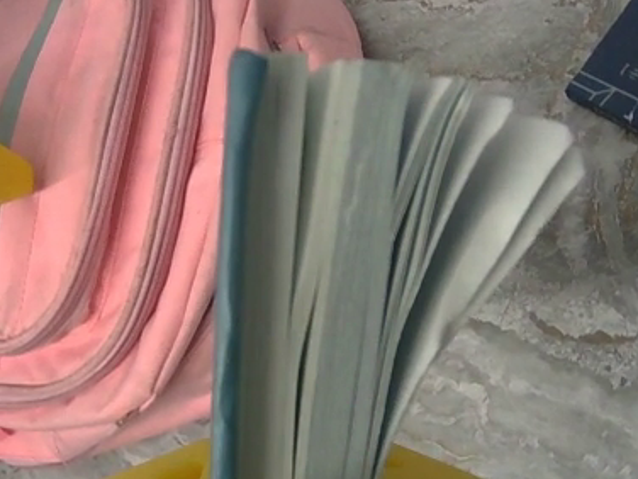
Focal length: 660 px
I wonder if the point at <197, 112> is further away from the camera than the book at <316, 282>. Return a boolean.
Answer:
true
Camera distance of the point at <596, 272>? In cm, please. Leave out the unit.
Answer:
26.9
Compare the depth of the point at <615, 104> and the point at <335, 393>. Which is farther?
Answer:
point at <615, 104>
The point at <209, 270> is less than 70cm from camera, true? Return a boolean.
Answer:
true
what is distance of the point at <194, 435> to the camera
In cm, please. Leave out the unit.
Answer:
36.4
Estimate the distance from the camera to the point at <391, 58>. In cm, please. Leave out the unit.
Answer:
37.3
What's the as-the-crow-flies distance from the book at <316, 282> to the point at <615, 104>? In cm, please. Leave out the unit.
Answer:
25.8
